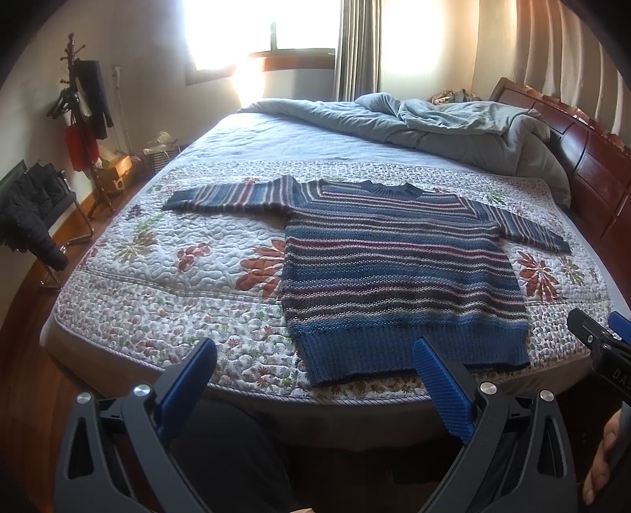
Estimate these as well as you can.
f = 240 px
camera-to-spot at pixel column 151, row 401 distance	61 mm
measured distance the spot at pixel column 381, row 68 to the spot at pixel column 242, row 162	1619 mm
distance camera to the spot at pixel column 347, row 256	448 mm
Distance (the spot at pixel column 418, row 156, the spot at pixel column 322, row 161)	435 mm
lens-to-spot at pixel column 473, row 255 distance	446 mm
